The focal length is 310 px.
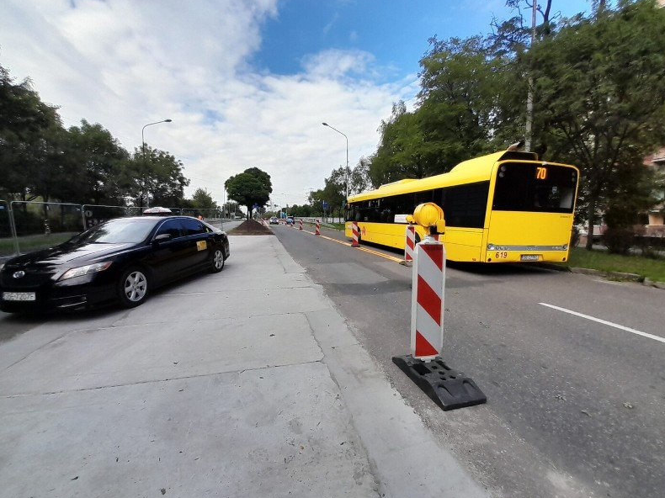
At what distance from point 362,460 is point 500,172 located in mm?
7821

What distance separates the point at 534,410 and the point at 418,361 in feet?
3.29

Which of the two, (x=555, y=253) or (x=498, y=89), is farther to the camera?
(x=498, y=89)

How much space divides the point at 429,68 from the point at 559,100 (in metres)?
12.0

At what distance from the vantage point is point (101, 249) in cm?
527

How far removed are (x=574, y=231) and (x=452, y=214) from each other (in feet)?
28.6

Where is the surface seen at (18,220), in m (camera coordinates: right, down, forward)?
(-11.79, -1.06, 11.68)

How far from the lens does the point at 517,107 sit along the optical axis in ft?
38.5

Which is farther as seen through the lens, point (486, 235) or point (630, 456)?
point (486, 235)

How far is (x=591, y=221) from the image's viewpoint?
40.6 ft

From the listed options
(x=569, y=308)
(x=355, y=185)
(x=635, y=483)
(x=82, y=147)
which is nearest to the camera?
(x=635, y=483)

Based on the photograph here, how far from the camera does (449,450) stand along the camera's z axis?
2090 mm

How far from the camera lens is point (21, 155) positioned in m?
21.4

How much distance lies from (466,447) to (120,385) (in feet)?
9.83

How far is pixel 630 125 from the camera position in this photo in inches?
372

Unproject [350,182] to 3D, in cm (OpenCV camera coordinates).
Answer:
(259, -941, 4454)

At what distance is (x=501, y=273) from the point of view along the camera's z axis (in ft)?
28.6

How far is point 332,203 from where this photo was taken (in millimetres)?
52711

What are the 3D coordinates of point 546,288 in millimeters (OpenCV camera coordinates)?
(4710, 861, 6862)

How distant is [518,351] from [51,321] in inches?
256

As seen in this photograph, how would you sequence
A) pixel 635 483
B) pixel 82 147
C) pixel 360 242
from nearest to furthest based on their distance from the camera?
pixel 635 483
pixel 360 242
pixel 82 147

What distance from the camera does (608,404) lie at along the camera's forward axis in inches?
103

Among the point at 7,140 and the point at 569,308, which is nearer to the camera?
the point at 569,308
